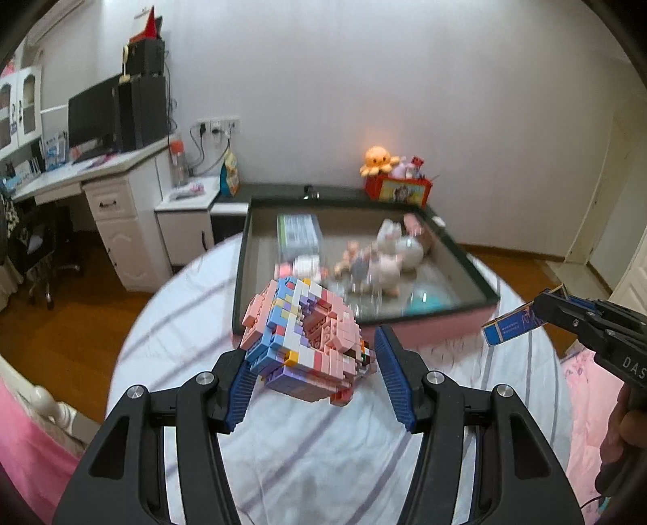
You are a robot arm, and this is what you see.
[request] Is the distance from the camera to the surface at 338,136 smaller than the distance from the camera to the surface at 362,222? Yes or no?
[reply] No.
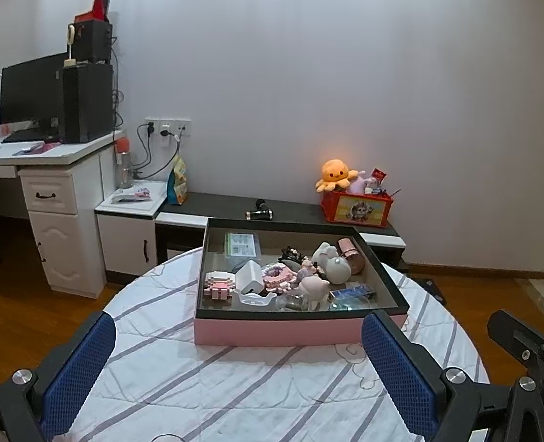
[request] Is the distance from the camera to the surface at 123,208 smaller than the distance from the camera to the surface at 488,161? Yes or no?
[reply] Yes.
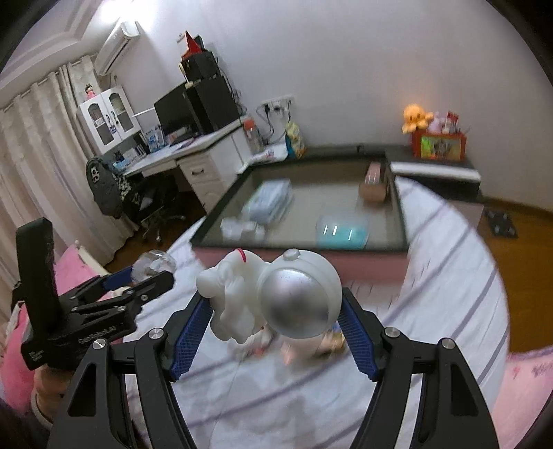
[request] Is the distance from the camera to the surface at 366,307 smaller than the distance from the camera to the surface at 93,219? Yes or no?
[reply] Yes.
